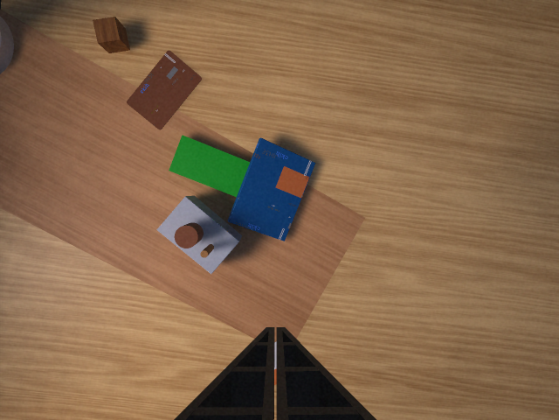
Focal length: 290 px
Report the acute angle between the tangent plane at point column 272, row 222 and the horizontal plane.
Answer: 14 degrees.
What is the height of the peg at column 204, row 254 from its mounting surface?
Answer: 1.5 inches.
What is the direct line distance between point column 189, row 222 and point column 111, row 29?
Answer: 9.5 inches.
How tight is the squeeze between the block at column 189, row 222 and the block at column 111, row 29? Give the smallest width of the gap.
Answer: 7.7 inches.
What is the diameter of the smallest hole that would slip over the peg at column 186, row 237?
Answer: 1.0 inches.
